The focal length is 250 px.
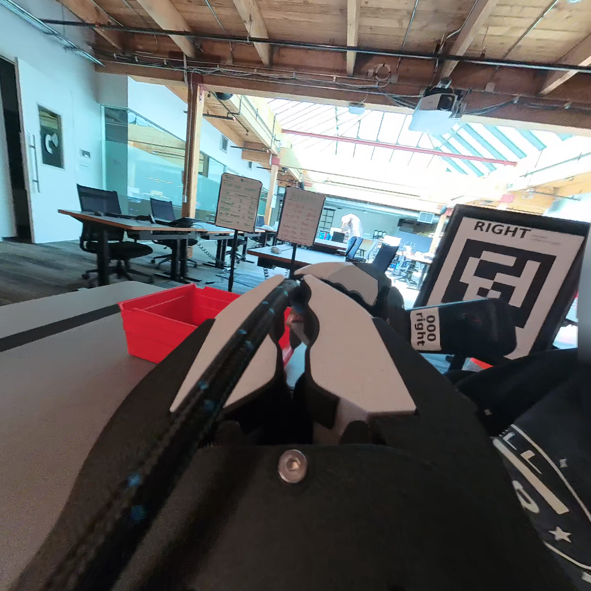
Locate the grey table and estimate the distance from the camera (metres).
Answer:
(64,367), 0.399 metres

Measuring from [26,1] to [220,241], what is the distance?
12.696 feet

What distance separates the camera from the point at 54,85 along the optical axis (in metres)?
3.768

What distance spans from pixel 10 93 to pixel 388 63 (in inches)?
202.87

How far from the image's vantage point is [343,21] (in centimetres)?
299.3

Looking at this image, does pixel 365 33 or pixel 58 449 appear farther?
pixel 365 33

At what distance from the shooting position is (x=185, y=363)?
7.6cm

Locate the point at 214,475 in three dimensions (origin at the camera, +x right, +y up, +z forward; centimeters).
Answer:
(-1.6, -3.5, 4.8)

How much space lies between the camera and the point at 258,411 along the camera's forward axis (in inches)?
2.72

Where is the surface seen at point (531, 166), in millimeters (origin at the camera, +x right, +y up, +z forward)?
(4281, 2340, 4493)

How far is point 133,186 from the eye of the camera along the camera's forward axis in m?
4.947

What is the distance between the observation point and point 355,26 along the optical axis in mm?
2732

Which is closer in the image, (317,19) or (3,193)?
(317,19)

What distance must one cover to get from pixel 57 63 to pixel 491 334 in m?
6.295

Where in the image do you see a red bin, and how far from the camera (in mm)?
(160,323), 418 mm

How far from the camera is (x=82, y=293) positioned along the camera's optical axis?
69.5 centimetres

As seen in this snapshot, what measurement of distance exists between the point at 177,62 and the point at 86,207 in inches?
127.08

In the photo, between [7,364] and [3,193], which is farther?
[3,193]

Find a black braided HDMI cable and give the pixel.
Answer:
[223, 367]

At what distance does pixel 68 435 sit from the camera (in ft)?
0.962
